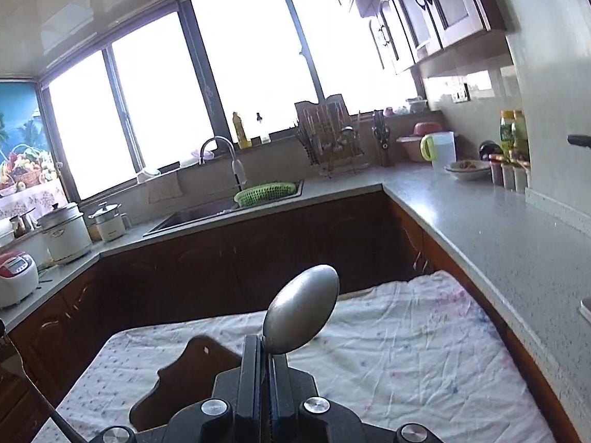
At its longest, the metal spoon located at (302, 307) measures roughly four centimetres.
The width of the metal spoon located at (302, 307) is two centimetres.
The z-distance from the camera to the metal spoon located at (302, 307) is ten centimetres.
